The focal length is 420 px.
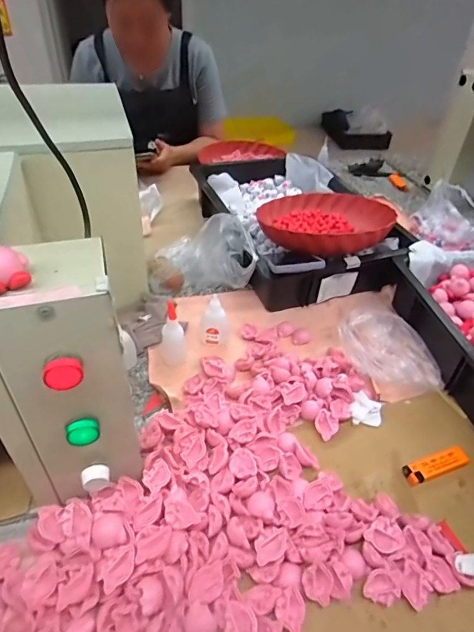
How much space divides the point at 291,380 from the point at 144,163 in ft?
2.434

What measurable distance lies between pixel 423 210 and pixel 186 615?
0.961m

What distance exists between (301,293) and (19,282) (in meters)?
0.494

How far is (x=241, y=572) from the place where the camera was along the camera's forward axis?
41.3 cm

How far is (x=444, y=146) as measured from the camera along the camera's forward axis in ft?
3.630

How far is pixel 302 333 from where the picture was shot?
68.6 cm

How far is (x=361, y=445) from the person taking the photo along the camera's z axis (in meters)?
0.543

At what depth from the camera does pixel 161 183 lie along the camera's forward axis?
1090 millimetres

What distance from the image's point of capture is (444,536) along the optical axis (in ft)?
1.468

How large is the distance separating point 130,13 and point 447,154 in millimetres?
864

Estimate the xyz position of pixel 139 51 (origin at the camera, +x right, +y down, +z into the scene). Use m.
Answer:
(-0.250, -0.678, 1.057)

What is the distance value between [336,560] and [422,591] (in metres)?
0.084

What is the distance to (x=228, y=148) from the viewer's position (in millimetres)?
1209

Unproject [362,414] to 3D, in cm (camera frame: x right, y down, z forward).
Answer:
(16.7, 13.0, 55.9)

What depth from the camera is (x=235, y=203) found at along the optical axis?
90.6 centimetres

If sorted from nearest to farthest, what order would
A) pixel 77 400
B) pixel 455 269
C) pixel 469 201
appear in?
pixel 77 400 < pixel 455 269 < pixel 469 201

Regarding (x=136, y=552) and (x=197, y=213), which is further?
(x=197, y=213)

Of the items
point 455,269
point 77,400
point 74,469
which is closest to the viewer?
point 77,400

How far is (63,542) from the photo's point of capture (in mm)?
426

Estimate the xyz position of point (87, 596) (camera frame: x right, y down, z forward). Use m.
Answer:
(-0.132, 0.248, 0.382)

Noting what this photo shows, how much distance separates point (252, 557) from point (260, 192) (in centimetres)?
78.4

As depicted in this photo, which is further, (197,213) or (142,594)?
(197,213)

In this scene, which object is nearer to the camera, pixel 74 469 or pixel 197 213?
pixel 74 469
